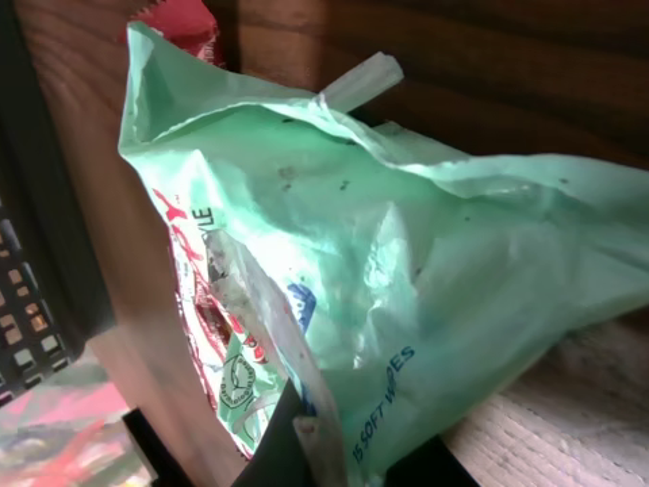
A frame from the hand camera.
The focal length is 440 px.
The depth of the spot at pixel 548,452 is 82 mm.
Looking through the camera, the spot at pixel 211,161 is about 87 mm away.
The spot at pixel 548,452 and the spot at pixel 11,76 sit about 340 mm from each other.
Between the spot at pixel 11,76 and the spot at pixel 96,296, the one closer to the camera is the spot at pixel 11,76.
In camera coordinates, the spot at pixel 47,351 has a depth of 365 mm.
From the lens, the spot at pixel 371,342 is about 66 mm away.
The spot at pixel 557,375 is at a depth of 75 mm.
